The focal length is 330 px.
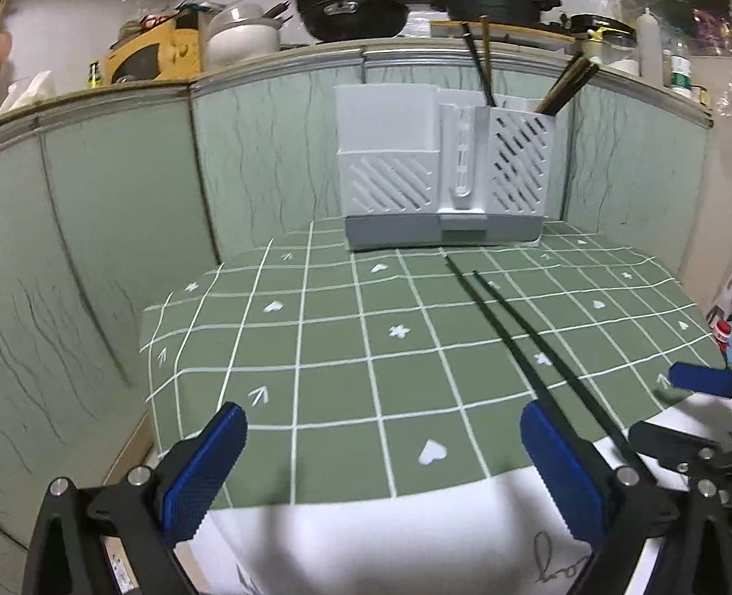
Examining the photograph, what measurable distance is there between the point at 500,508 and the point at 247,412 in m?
0.150

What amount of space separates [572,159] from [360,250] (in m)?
0.560

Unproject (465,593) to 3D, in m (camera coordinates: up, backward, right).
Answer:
(-0.120, -0.091, 0.039)

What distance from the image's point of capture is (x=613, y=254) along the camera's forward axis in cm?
35.6

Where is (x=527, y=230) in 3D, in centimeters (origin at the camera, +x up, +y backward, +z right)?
(8.3, -35.8, 19.1)

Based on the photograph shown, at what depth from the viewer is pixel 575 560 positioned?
91 millimetres

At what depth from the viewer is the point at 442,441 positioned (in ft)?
0.538

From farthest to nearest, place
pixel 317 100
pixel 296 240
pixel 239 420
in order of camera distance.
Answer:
pixel 317 100 → pixel 296 240 → pixel 239 420

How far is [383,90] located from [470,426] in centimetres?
31.8

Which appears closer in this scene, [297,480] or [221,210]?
[297,480]

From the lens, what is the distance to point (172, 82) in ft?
1.916

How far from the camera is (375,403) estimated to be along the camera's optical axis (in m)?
0.188

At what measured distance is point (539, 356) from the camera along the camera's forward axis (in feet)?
0.685

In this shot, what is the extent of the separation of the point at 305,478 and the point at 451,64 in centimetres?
72.8

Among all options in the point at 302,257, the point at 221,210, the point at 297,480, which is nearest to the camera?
the point at 297,480

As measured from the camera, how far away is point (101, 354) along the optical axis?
49.7 centimetres

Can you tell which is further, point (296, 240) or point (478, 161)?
point (296, 240)

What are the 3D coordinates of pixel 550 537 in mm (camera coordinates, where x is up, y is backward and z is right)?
(-109, -105, 83)

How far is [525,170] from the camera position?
32.0 cm

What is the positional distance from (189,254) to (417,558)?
86.0 centimetres

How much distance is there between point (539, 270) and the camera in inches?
12.37

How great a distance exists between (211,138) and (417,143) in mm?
647
